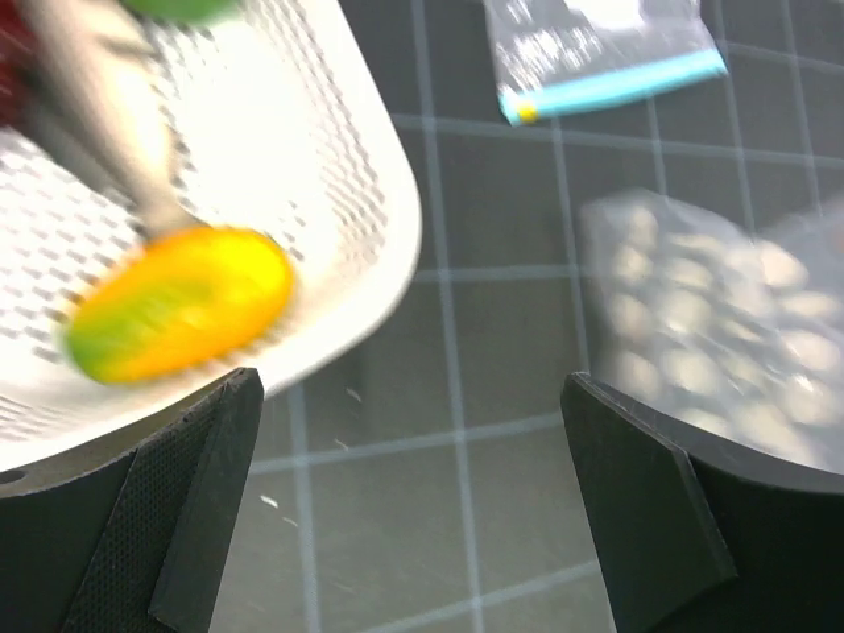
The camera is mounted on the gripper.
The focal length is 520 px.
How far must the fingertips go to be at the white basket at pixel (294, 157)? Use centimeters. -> 21.8
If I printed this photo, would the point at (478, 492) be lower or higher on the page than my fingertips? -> lower
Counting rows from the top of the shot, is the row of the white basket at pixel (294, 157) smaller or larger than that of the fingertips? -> smaller
